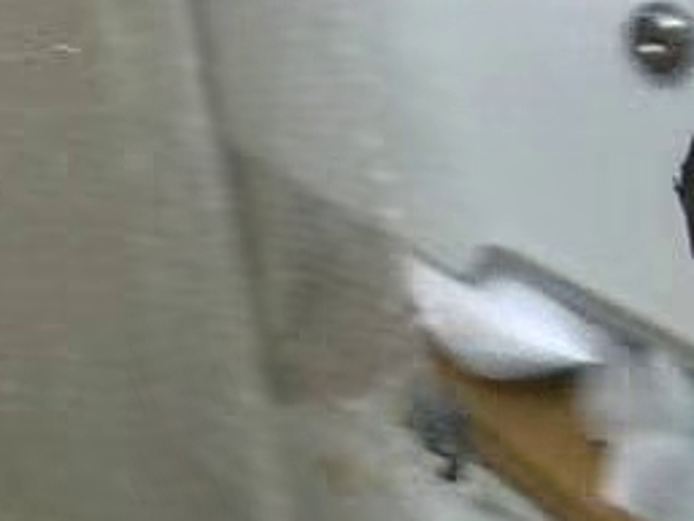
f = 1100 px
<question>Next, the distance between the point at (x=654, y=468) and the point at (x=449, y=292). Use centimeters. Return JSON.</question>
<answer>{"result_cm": 8.6}</answer>
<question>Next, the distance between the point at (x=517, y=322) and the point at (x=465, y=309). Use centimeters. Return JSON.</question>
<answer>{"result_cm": 2.0}</answer>
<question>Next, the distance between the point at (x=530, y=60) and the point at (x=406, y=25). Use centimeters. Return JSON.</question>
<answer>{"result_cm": 4.1}</answer>
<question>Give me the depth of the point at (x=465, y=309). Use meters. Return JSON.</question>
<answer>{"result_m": 0.396}</answer>
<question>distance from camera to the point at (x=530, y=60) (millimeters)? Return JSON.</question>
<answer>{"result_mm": 311}</answer>
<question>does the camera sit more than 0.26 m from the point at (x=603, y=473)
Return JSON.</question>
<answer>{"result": true}</answer>
